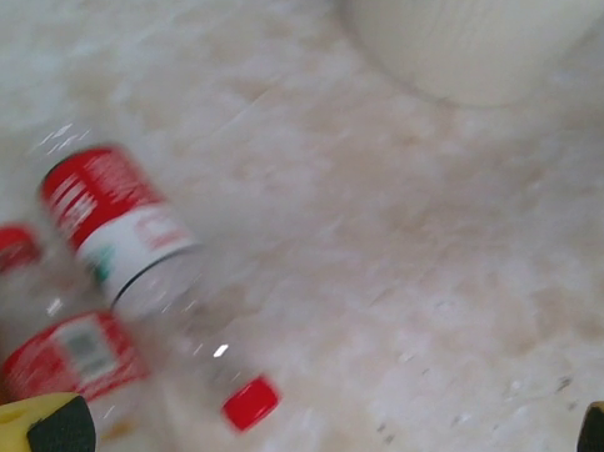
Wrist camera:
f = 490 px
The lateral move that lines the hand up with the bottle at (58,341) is 0.14 metres to the left.
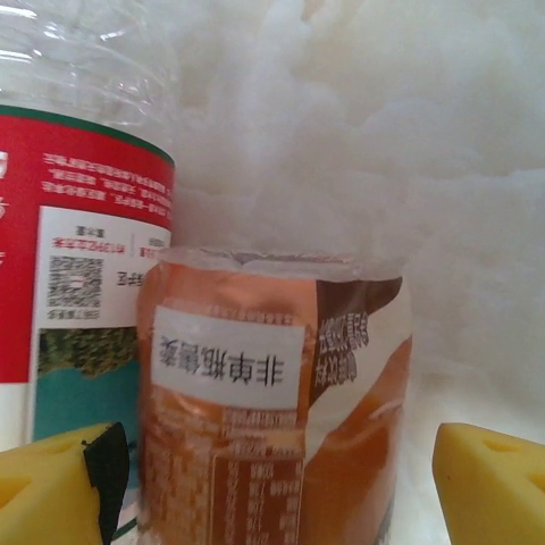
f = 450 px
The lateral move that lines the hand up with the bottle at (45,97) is 0.05 metres to the left.
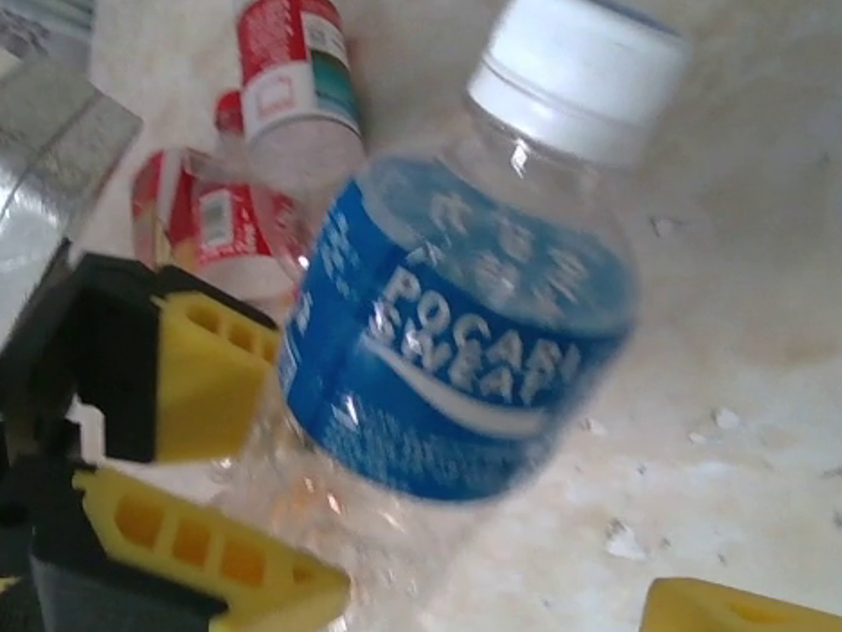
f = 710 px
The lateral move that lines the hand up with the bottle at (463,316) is 0.02 metres to the right.
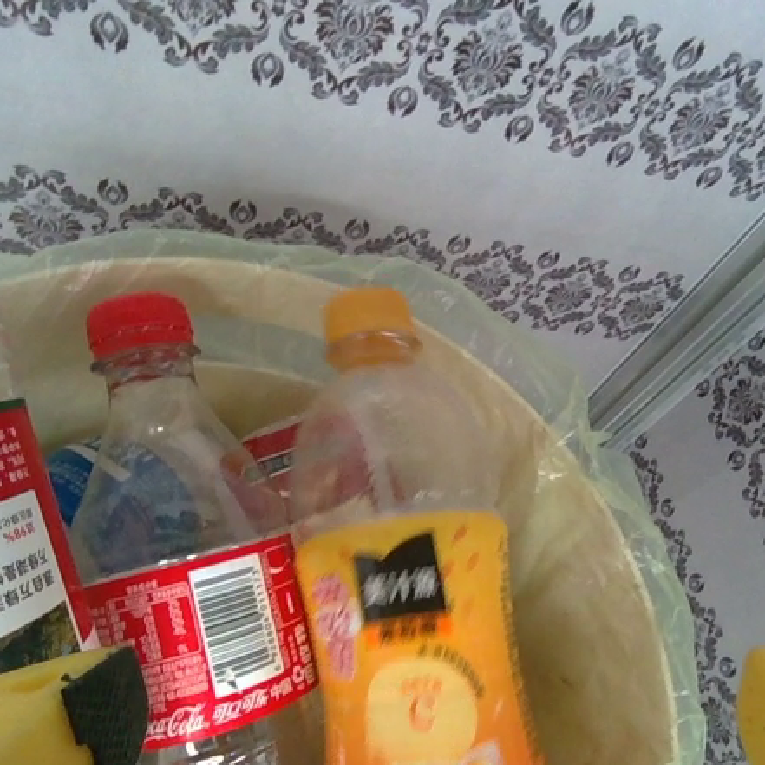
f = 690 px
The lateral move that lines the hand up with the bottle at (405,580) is 0.01 metres to the left.
